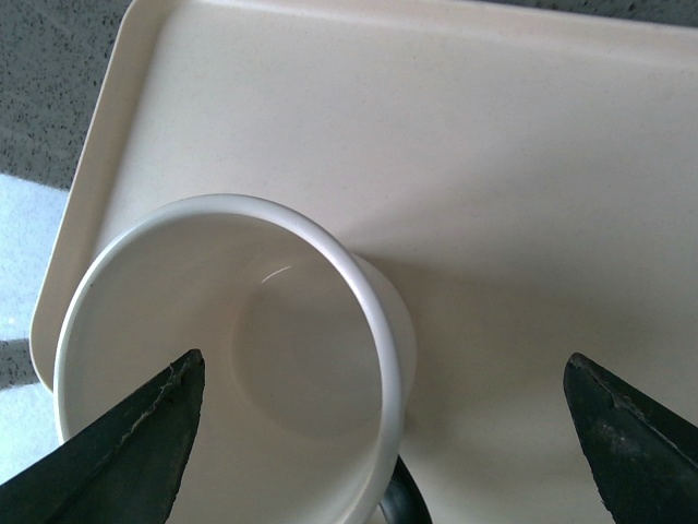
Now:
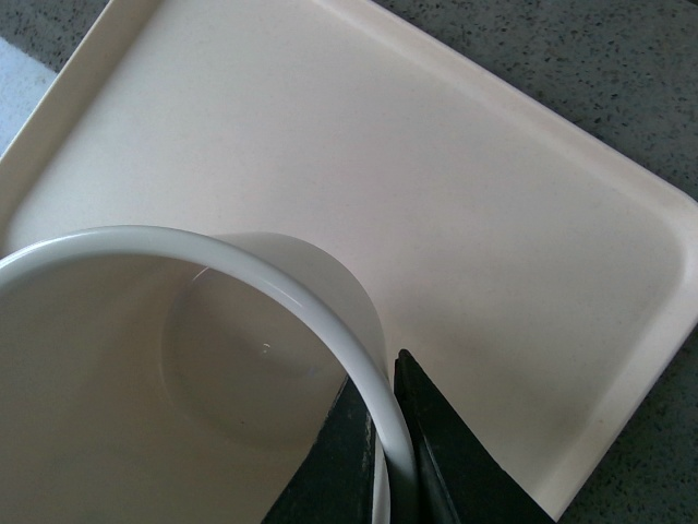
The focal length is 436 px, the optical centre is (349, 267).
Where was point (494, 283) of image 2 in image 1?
[579, 222]
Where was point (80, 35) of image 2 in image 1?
[85, 132]
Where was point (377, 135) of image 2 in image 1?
[394, 114]
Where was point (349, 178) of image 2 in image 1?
[379, 168]
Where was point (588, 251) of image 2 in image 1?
[680, 149]
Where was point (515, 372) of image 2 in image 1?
[644, 316]
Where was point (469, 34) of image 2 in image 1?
out of view
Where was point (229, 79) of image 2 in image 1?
[229, 117]
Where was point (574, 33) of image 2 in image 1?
out of view
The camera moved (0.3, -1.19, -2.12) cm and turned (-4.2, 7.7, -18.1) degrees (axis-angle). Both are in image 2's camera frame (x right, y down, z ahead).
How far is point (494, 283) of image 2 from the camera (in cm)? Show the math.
Same point in image 1: (579, 222)
Lens distortion: small
With the camera's turn undone = (579, 222) rotated by (4.2, -7.7, 18.1) degrees = (517, 255)
Parallax in y = 255 - 283 = -28 px
Pixels from centre = 255 - 267 = -12 px
Depth = (focal length * move down - pixels from centre * move ahead) / parallax = (436 * (-1.19) - (-12) * (-2.12)) / (-28) = (-518.84 - 25.44) / (-28) = -544.28 / (-28) = 19.4 cm
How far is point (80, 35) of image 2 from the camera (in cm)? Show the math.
Same point in image 1: (85, 132)
Lens distortion: small
With the camera's turn undone = (85, 132) rotated by (4.2, -7.7, 18.1) degrees = (57, -14)
Parallax in y = -14 - 35 = -49 px
Pixels from centre = -14 - 267 = -281 px
Depth = (focal length * move down - pixels from centre * move ahead) / parallax = (436 * (-1.19) - (-281) * (-2.12)) / (-49) = (-518.84 - 595.72) / (-49) = -1114.56 / (-49) = 22.7 cm
